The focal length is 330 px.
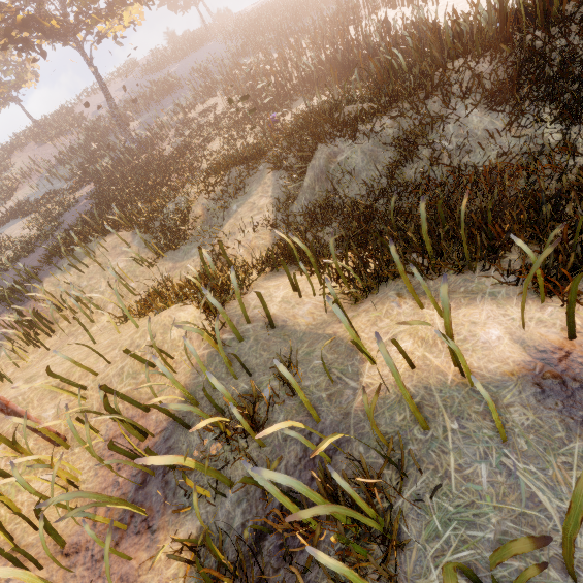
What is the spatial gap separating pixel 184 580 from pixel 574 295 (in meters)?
3.89

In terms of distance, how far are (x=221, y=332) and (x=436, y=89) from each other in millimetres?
6551

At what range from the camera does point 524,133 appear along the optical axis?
547 cm

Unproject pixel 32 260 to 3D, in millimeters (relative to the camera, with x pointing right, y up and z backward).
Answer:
(-10889, 1326, -14133)

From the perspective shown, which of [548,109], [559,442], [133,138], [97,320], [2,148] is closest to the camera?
[559,442]

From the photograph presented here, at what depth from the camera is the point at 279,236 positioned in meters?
8.43

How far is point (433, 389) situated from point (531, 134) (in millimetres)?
4734

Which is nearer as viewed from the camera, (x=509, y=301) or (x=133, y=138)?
(x=509, y=301)

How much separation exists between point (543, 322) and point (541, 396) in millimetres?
795

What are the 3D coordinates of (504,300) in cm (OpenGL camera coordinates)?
(219, -9, -335)

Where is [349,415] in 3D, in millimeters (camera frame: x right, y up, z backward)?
(593, -1260, -3398)

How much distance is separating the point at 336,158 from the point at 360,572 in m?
7.47

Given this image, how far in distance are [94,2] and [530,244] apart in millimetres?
20917

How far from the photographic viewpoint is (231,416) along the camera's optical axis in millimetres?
3824

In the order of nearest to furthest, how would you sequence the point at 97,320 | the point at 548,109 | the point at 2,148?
the point at 548,109, the point at 97,320, the point at 2,148

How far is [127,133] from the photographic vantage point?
22389mm

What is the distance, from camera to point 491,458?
7.78ft

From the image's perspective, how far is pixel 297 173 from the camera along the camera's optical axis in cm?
857

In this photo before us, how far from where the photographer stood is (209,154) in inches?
575

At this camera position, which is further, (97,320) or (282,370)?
(97,320)

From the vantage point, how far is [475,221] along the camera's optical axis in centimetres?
428

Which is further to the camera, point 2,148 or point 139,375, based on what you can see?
point 2,148

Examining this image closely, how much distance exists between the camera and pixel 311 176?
8.20 meters
